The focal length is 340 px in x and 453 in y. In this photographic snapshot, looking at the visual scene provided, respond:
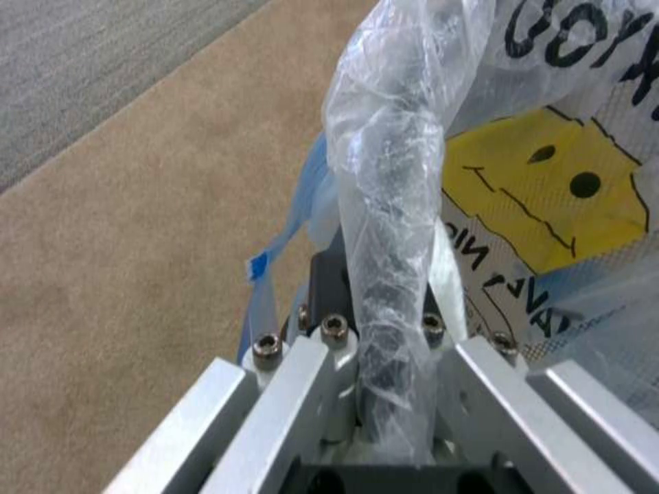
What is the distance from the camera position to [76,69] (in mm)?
682

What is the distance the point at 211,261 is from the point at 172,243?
65 mm

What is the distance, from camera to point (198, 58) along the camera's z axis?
765mm

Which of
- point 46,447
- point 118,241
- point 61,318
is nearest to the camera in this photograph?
point 46,447

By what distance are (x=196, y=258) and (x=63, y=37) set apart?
21.99 inches

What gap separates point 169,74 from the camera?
0.719 metres

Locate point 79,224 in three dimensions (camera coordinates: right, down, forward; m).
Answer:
(-0.385, -0.024, 0.509)

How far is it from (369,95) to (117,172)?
1.932 ft

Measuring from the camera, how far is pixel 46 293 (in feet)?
1.483

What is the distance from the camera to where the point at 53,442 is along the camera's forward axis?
37.8cm

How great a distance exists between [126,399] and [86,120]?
426mm

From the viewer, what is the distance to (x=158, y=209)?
21.56 inches

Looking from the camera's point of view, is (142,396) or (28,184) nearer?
(142,396)

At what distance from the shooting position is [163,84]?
2.297 feet

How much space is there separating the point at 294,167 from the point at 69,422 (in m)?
0.444

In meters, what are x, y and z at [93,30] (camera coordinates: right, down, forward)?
(-0.540, -0.366, 0.756)

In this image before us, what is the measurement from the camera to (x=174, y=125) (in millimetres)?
645

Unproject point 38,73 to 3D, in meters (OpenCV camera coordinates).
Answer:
(-0.579, -0.255, 0.658)

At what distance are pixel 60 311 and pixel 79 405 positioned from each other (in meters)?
0.110

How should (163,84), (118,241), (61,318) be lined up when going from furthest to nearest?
(163,84)
(118,241)
(61,318)

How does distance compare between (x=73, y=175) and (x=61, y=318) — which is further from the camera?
(x=73, y=175)

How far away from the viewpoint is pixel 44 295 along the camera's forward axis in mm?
450

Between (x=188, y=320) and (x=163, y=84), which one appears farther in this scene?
(x=163, y=84)
